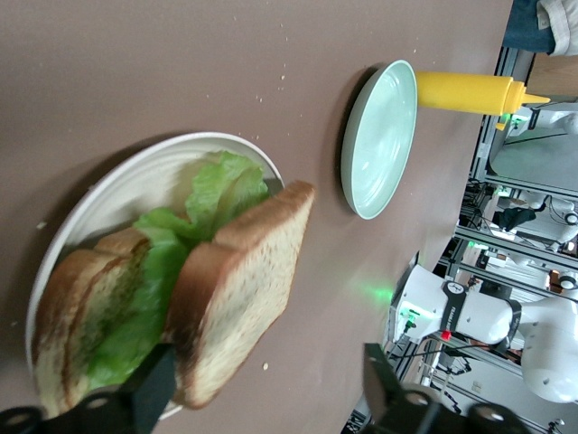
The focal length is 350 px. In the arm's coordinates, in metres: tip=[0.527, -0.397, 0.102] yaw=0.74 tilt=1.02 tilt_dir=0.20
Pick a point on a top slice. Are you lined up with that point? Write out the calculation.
Top slice: at (238, 303)
Going straight down, the gripper lands at: (218, 322)
Error right in the image ≈ 0.019 m
Error up in the image ≈ -0.003 m
Image right, in the arm's axes = (cos(yaw), sin(yaw)) = (cos(0.74), sin(0.74)) = (0.738, 0.674)
Image up, in the arm's axes = (-sin(yaw), cos(yaw)) = (-0.674, 0.738)
Move = error right · image right + error up · image up = 0.019 · (0.738, 0.674) + (-0.003) · (-0.674, 0.738) = (0.016, 0.011) m
Target = tip + move = (0.527, -0.397) + (0.016, 0.011) = (0.543, -0.386) m
Distance to move = √(0.016² + 0.011²) = 0.019 m
Lined up (within 0.02 m)? 0.019 < 0.02, so yes
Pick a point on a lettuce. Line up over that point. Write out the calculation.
Lettuce: at (155, 277)
Going straight down, the gripper lands at: (218, 322)
Error right in the image ≈ -0.009 m
Error up in the image ≈ 0.022 m
Image right, in the arm's axes = (cos(yaw), sin(yaw)) = (cos(0.74), sin(0.74)) = (0.738, 0.674)
Image up, in the arm's axes = (-sin(yaw), cos(yaw)) = (-0.674, 0.738)
Move = error right · image right + error up · image up = -0.009 · (0.738, 0.674) + 0.022 · (-0.674, 0.738) = (-0.021, 0.010) m
Target = tip + move = (0.527, -0.397) + (-0.021, 0.010) = (0.506, -0.387) m
Distance to move = √((-0.021)² + 0.010²) = 0.023 m
Already lined up (within 0.02 m)? 0.023 ≥ 0.02, so no
